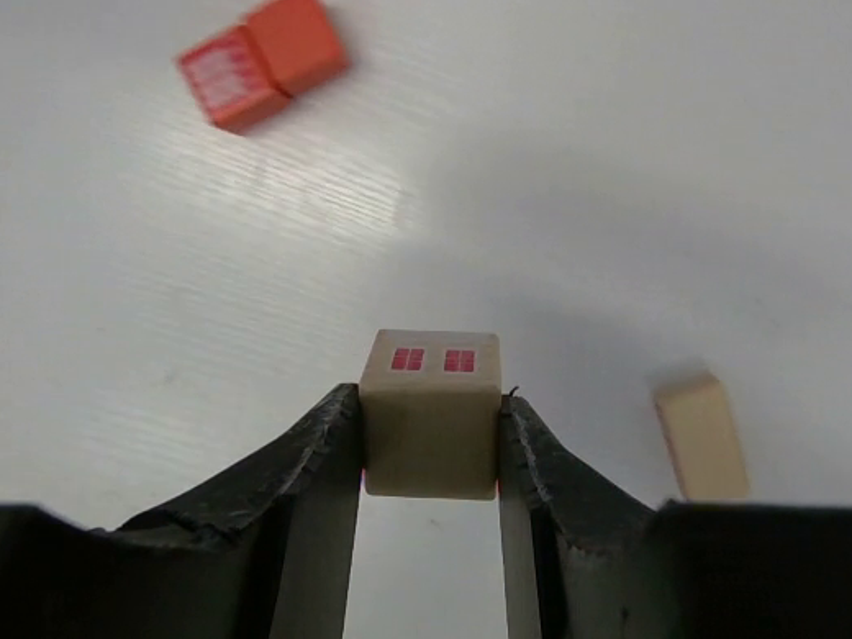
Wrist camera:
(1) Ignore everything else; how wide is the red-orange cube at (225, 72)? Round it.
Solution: 3 centimetres
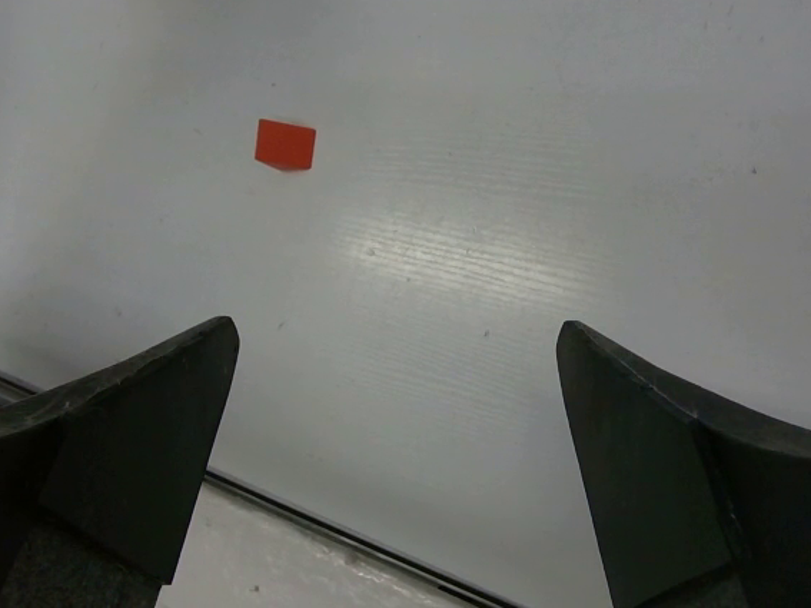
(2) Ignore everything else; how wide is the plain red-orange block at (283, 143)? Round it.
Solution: 4 centimetres
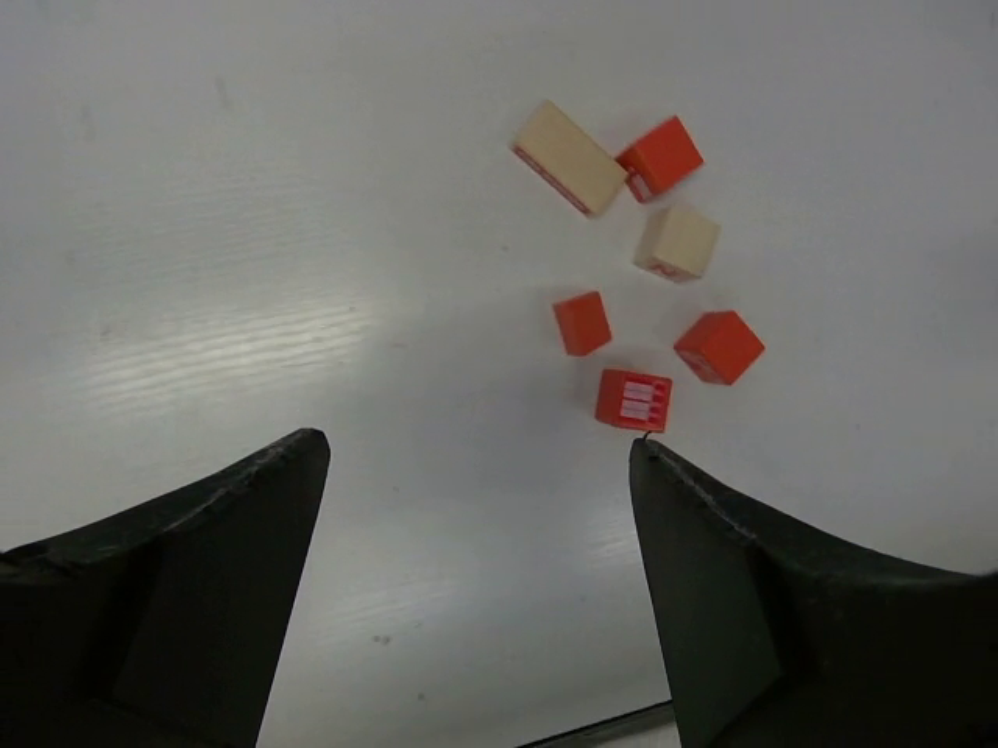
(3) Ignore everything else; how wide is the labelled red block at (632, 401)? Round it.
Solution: 4 centimetres
